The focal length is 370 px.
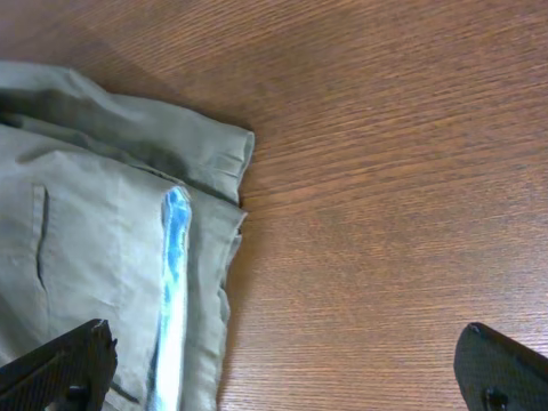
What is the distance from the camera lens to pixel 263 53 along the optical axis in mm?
221

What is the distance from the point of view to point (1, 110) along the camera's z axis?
295 millimetres

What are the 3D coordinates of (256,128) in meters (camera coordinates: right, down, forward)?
(-0.011, -0.048, 0.229)

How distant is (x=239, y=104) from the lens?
0.231 meters

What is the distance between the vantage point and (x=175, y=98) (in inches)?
9.76

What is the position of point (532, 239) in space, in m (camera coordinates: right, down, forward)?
(0.129, 0.017, 0.180)

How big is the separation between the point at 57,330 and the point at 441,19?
1.135 ft

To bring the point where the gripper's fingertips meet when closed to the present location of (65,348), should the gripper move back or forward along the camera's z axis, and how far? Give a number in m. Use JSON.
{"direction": "back", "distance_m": 0.019}

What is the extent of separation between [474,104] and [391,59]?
0.049 meters

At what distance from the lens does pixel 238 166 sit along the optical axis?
0.768 feet

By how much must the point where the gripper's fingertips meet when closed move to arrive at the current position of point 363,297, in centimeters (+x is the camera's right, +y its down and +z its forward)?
(5.0, 1.9, 12.0)

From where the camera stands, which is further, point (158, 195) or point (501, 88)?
point (158, 195)

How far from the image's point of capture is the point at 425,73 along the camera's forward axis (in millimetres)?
190

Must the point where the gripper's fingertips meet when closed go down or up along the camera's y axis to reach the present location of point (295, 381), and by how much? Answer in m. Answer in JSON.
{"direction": "down", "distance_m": 0.079}

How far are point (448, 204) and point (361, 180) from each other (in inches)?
1.87

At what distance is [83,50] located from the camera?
27.2 cm

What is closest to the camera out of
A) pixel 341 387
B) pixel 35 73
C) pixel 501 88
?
pixel 501 88

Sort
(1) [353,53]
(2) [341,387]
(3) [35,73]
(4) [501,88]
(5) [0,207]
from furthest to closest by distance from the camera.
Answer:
1. (5) [0,207]
2. (3) [35,73]
3. (2) [341,387]
4. (1) [353,53]
5. (4) [501,88]

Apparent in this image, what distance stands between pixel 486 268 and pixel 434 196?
4.6 centimetres

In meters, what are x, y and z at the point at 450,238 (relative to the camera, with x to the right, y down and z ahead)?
(0.094, 0.017, 0.194)

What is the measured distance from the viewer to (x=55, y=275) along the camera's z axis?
0.292 meters

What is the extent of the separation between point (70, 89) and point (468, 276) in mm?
286

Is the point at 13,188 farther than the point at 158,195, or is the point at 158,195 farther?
the point at 13,188

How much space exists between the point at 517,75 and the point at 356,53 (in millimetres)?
80

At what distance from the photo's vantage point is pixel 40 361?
70 millimetres

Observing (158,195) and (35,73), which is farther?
(35,73)

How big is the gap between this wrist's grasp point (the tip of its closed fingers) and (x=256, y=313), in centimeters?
15.3
